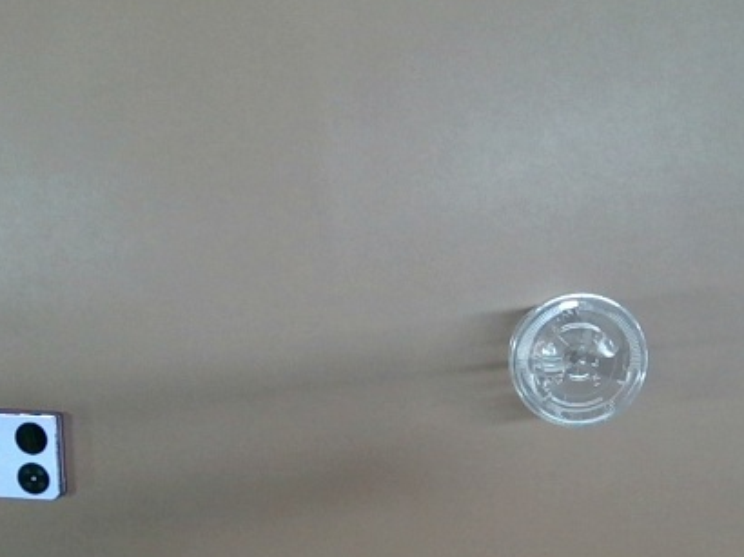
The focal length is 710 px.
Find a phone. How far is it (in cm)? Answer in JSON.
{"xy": [22, 456], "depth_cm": 66.2}
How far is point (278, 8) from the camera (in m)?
0.599
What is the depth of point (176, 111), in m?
0.619
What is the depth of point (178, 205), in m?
0.633
